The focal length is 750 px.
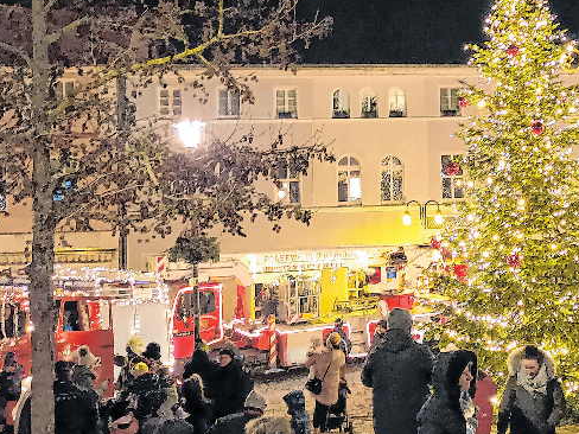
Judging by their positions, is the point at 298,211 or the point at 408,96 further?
the point at 408,96

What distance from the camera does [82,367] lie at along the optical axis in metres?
9.22

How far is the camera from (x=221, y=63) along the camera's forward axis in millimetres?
7222

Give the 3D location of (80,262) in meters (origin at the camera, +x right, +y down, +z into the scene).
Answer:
(-8.31, 1.83, 30.79)

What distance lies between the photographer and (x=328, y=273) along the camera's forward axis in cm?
2732

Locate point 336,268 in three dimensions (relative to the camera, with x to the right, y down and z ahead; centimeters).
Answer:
(170, 186, 2709)

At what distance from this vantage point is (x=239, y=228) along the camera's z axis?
23.4 feet

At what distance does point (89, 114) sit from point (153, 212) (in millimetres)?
1373

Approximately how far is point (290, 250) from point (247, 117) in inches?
222

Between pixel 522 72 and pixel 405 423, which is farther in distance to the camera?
pixel 522 72

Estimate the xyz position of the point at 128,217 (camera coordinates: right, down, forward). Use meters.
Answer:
(-1.54, 0.01, 7.41)

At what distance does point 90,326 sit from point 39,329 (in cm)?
1133

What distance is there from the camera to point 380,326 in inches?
518

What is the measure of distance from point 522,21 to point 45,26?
29.3 feet

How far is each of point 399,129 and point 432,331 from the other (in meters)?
19.2

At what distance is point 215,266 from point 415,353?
17731 mm

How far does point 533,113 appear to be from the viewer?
13217mm

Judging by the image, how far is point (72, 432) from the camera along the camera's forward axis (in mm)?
8843

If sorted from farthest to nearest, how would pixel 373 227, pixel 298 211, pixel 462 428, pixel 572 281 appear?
pixel 373 227
pixel 572 281
pixel 298 211
pixel 462 428

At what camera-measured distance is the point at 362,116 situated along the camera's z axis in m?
31.7

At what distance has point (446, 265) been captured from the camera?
46.5 feet

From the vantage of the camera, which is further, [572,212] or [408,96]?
[408,96]

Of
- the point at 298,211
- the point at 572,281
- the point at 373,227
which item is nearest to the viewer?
the point at 298,211
